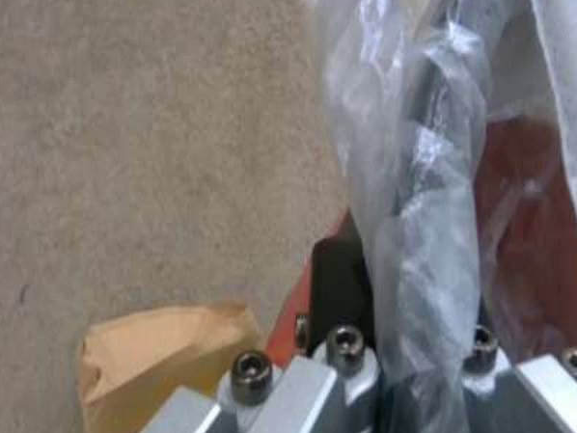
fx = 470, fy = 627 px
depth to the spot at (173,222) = 0.50 m
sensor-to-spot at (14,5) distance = 0.53 m
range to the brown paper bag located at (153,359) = 0.38 m
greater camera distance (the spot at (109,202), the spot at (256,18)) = the spot at (256,18)
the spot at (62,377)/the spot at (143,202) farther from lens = the spot at (143,202)
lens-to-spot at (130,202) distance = 0.49 m
